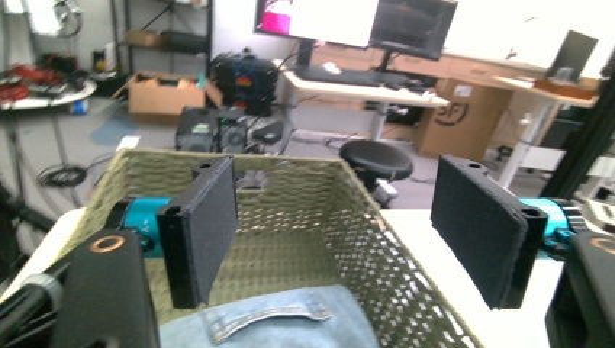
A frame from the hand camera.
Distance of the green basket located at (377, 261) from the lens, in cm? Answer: 30.4 cm
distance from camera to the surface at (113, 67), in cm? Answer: 259.7 cm
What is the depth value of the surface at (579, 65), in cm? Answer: 246.1 cm
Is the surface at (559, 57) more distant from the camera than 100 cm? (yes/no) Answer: yes
